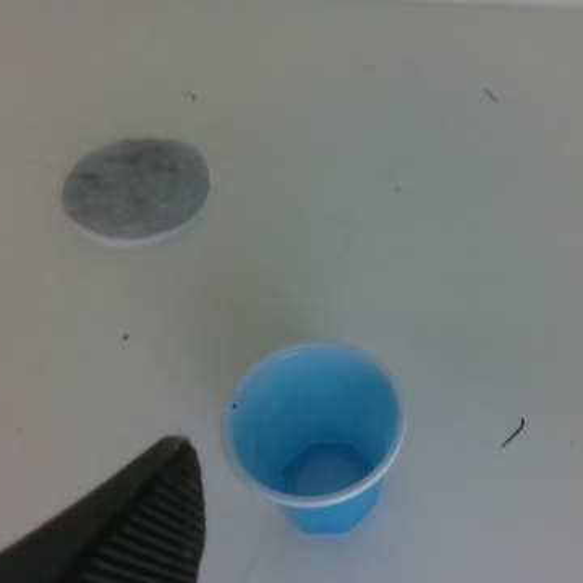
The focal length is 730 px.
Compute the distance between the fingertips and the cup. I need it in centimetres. around 23.1 cm
